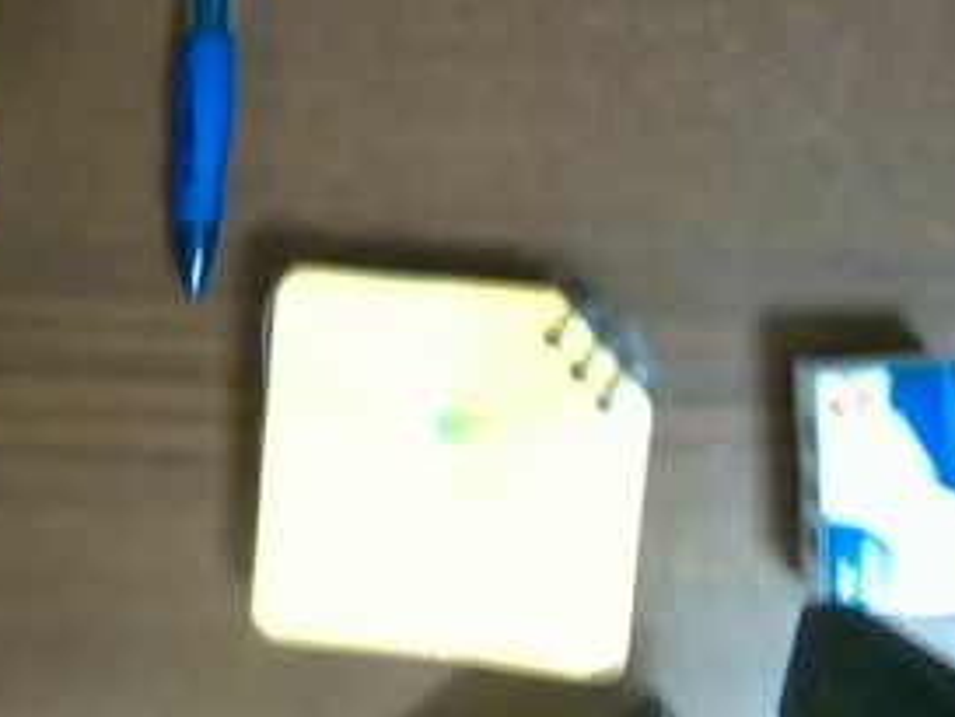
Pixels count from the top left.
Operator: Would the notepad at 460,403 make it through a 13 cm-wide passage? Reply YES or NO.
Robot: YES.
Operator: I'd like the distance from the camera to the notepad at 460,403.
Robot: 239 mm.
